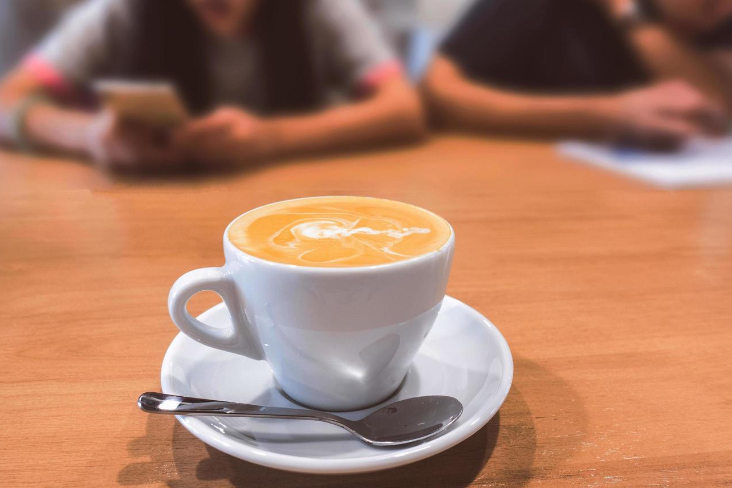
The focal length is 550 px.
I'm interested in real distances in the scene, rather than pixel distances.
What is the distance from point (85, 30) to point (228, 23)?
422 millimetres

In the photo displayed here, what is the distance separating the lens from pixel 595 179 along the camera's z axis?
3.08 feet

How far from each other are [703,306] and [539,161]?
619 mm

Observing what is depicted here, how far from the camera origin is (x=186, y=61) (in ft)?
5.86

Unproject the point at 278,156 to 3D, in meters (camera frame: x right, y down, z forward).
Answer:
(-0.18, -0.18, 1.17)

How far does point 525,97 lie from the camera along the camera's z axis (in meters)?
1.49

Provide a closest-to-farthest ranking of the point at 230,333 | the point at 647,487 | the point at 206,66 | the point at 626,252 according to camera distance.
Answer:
the point at 647,487
the point at 230,333
the point at 626,252
the point at 206,66

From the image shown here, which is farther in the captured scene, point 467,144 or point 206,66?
point 206,66

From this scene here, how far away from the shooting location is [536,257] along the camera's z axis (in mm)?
594

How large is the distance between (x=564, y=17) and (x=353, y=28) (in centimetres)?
86

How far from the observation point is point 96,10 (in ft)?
5.59

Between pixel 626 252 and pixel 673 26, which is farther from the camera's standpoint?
pixel 673 26

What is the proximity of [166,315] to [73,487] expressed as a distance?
19 centimetres

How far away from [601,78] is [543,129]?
0.92 meters

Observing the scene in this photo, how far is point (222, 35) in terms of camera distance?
1.81m

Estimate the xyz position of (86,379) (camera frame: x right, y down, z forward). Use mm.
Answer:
(-187, 91, 377)

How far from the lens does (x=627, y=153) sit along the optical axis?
1.17 meters

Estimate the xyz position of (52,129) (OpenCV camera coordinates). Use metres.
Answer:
(-0.67, -0.25, 1.20)

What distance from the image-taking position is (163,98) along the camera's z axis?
1.01 m

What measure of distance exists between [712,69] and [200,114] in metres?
2.15

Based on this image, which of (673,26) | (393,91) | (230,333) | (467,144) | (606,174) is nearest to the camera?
(230,333)

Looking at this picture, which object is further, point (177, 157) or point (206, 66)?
point (206, 66)

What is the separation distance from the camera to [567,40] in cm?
208
